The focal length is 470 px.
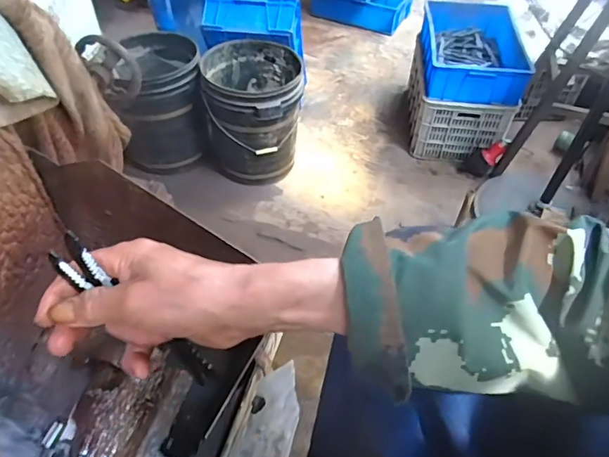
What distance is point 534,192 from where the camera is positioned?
188.0cm

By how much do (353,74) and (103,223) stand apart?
2011 millimetres

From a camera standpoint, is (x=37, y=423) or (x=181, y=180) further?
(x=181, y=180)

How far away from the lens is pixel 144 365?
0.33 metres

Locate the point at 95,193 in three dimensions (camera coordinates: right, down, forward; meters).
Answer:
(-0.223, -0.037, 0.501)

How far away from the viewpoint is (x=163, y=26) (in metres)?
2.05

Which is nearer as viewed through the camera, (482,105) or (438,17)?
(482,105)

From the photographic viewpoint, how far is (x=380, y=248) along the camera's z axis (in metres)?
0.31

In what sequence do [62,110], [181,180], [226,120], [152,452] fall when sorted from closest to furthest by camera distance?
[152,452] < [62,110] < [226,120] < [181,180]

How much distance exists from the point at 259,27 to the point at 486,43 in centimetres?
98.7

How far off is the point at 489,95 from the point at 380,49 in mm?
1003

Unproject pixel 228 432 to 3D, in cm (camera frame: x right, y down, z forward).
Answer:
(-7.7, 20.6, 47.7)

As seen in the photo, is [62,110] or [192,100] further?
[192,100]

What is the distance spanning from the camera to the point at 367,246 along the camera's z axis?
1.036 ft

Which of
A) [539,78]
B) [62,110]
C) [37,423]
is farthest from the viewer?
[539,78]

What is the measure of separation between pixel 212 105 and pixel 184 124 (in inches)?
7.02

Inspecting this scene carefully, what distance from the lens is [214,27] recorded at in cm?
176.1

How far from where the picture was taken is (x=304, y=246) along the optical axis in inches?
65.67

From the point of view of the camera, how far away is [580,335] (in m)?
0.28

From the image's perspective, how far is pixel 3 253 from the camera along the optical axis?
501mm

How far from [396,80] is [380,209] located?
3.172 feet

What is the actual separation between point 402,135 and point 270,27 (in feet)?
2.60

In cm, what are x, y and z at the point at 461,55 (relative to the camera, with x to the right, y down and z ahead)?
(66.2, -72.7, 198.4)
